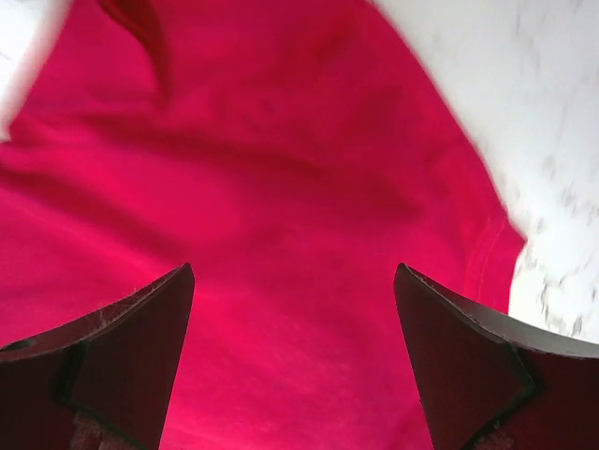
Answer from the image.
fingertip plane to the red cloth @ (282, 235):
0.053 meters
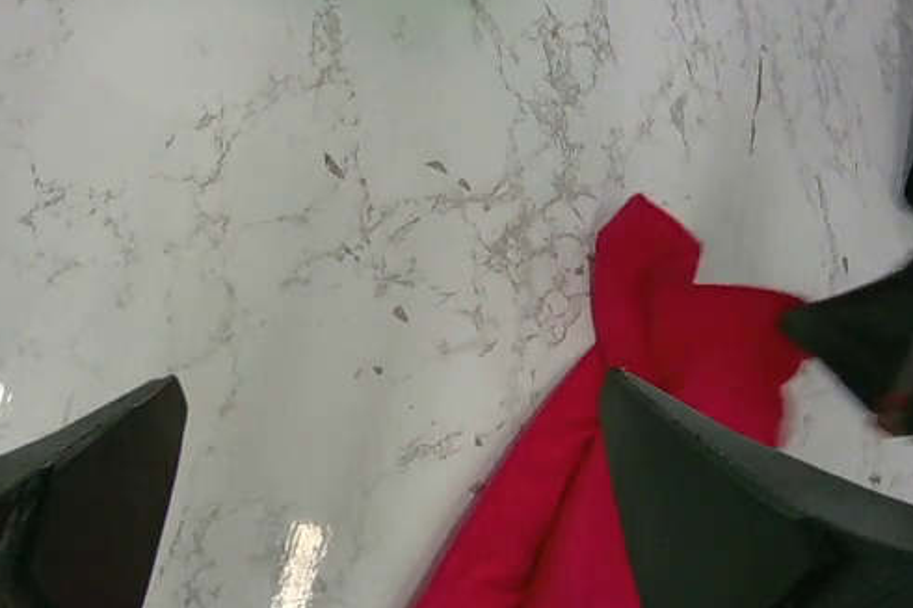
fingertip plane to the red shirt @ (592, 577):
0.053 meters
